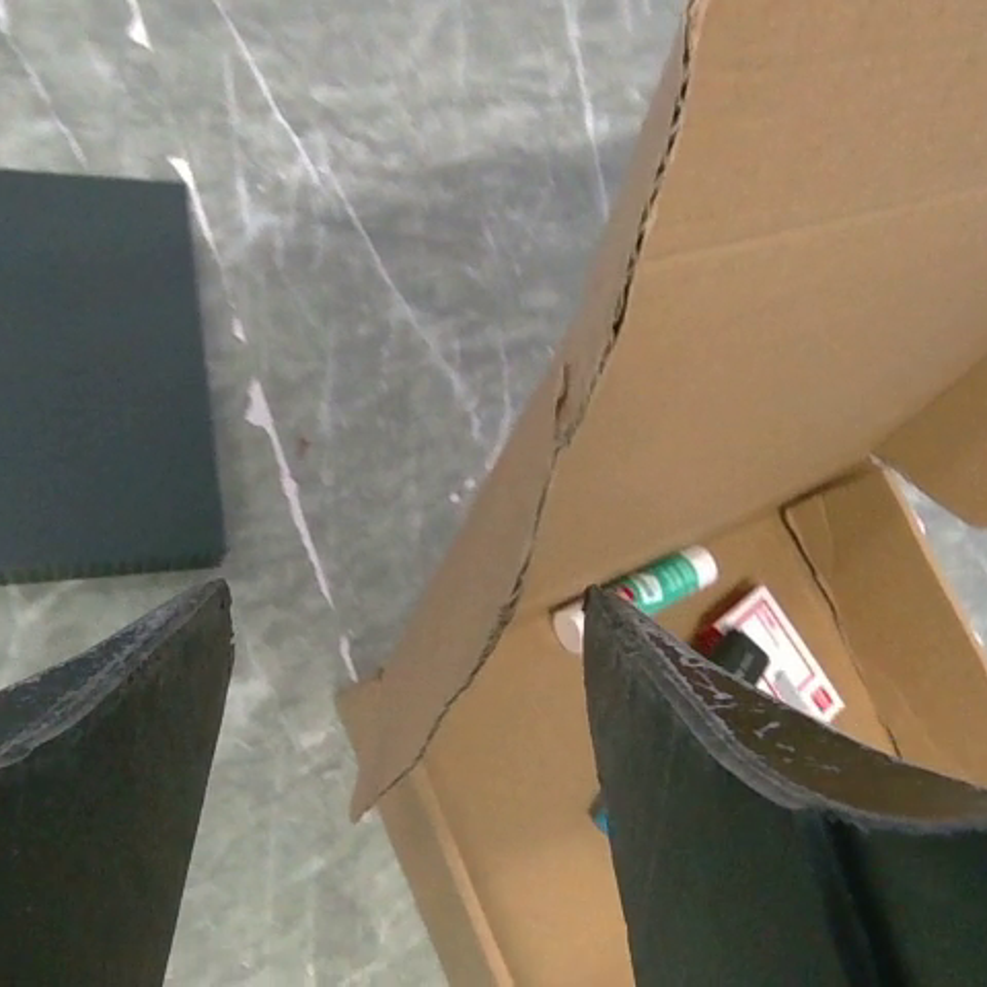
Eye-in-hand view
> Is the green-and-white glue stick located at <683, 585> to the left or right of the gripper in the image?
right
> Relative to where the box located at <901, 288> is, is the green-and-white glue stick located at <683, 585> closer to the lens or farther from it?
farther
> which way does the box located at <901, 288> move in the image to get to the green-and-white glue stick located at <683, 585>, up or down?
down
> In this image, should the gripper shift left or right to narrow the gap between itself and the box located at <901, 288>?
right
